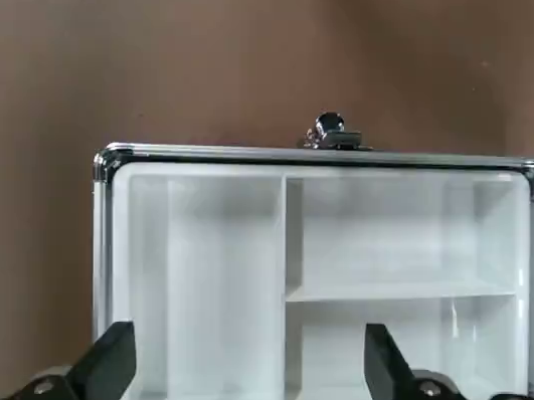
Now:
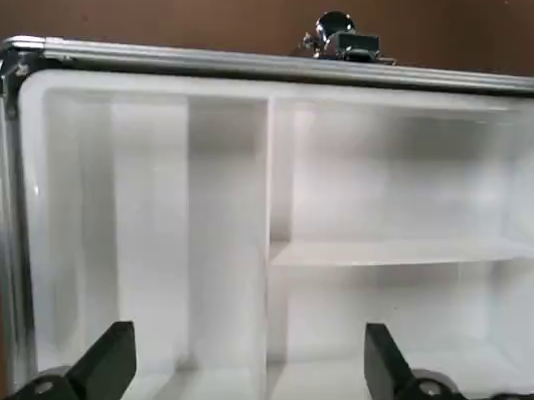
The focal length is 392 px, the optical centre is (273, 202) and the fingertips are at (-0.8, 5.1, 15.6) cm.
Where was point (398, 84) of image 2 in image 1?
[377, 164]
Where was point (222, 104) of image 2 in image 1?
[248, 181]
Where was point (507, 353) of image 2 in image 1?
[491, 379]
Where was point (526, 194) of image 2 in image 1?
[489, 243]
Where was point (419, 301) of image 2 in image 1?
[414, 335]
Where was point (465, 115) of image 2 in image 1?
[431, 183]
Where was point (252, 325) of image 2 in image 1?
[273, 354]
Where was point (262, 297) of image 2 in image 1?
[281, 329]
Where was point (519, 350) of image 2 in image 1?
[500, 375]
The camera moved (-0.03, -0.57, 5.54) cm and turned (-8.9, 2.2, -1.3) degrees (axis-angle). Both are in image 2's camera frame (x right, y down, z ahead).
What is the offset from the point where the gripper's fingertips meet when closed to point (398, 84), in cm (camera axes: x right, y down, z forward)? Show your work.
Same point in image 1: (377, 164)
Lens distortion: small
Corrected for the turn = (377, 164) rotated by (8.9, -2.2, 1.3) degrees = (365, 104)
Parallax in x = 365 - 398 = -33 px
Pixels from centre = 365 - 273 = 92 px
Depth = (focal length × move right - pixels from centre × move ahead) / parallax = (392 × (-0.03) - 92 × 5.54) / (-33) = (-11.76 - 509.68) / (-33) = -521.44 / (-33) = 15.8 cm
Right of the camera = (x - centre x) × depth / focal length = (398 - 273) × 15.8 / 392 = 5.0 cm
Down from the camera = (y - centre y) × depth / focal length = (84 - 202) × 15.8 / 392 = -4.8 cm
From the fingertips = (right, down, depth) - fingertips = (5.0, -4.8, 15.8) - (-0.8, 5.1, 15.6) = (5.8, -9.9, 0.2) cm
Between the fingers? no
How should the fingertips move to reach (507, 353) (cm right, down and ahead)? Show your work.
Same point in image 1: (491, 379)
Lens distortion: small
Corrected for the turn = (491, 379) rotated by (8.9, -2.2, 1.3) degrees = (457, 312)
Parallax in x = 457 - 507 = -50 px
Pixels from centre = 457 - 273 = 184 px
Depth = (focal length × move right - pixels from centre × move ahead) / parallax = (392 × (-0.03) - 184 × 5.54) / (-50) = (-11.76 - 1019.36) / (-50) = -1031.12 / (-50) = 20.6 cm
Right of the camera ≈ 12.5 cm
Down from the camera ≈ 8.0 cm
From the fingertips = (right, down, depth) - fingertips = (12.5, 8.0, 20.6) - (-0.8, 5.1, 15.6) = (13.3, 2.9, 5.0) cm
Between the fingers? no
